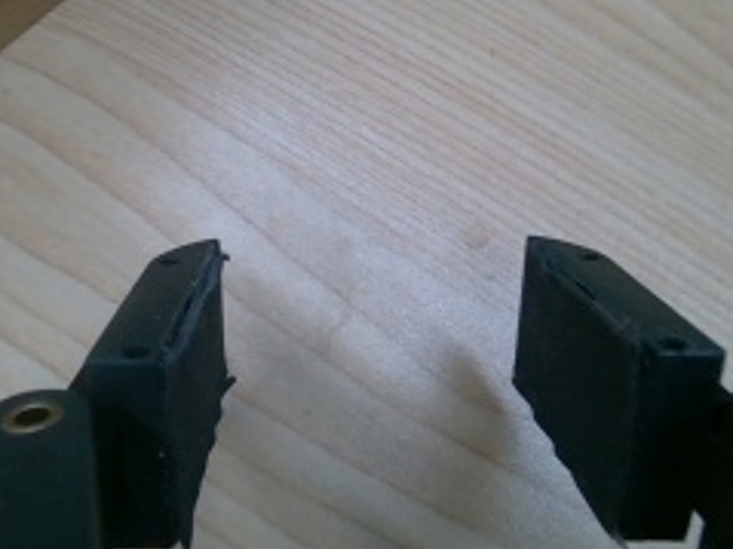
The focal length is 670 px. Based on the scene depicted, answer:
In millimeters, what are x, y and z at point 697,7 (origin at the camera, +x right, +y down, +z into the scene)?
(80, -65, 164)

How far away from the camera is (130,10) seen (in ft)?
0.47

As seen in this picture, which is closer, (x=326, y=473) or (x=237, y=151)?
(x=326, y=473)

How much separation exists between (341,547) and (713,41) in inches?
5.52

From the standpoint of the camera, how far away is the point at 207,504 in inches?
4.12

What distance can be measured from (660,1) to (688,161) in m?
0.05

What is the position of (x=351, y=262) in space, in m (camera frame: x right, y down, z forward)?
(-0.003, -0.002, 0.125)

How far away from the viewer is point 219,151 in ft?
0.43

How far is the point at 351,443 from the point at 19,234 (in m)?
0.07

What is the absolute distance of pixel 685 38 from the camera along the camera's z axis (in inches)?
6.26

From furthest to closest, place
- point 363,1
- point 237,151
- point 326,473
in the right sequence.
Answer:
1. point 363,1
2. point 237,151
3. point 326,473

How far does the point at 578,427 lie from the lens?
83 mm

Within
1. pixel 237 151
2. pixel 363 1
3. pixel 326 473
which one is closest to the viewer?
pixel 326 473

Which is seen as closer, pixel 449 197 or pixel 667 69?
pixel 449 197

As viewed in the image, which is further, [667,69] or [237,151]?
[667,69]

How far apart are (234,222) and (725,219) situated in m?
0.10

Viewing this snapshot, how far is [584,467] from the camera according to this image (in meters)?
0.08

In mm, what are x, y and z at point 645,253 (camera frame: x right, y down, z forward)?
(54, -4, 133)

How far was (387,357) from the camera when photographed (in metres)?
0.12

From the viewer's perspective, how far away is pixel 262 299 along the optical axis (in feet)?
0.39

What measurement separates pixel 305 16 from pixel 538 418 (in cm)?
10.0

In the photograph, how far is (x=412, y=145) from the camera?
138 millimetres

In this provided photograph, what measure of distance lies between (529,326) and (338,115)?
67mm
